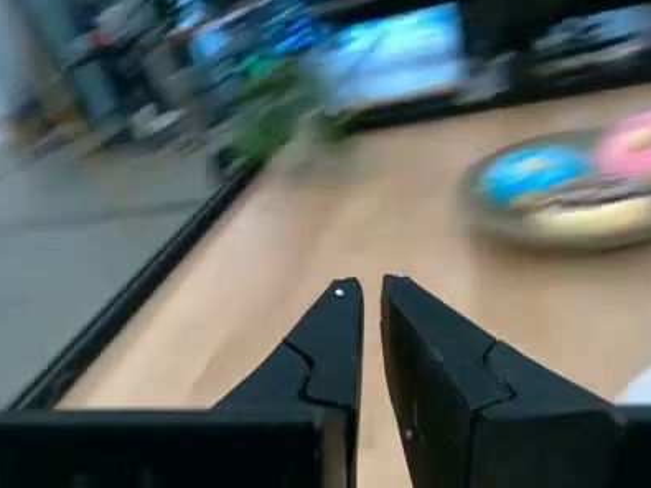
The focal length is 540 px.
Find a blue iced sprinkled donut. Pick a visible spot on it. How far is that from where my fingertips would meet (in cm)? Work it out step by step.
Where the fingertips would meet: pixel (365, 289), depth ~ 11.0 cm
Blue iced sprinkled donut: pixel (529, 172), depth ~ 44.9 cm
Forward = object depth - fingertip depth = 44.9 - 11.0 = 33.9 cm
Right of the fingertips ~ 17.0 cm
Down from the fingertips ~ -3.9 cm
Total distance = sqrt(forward**2 + right**2 + down**2) = sqrt(33.9**2 + 17.0**2 + (-3.9)**2) = 38.1 cm
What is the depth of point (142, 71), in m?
4.452
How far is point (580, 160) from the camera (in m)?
0.444
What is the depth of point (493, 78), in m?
0.719
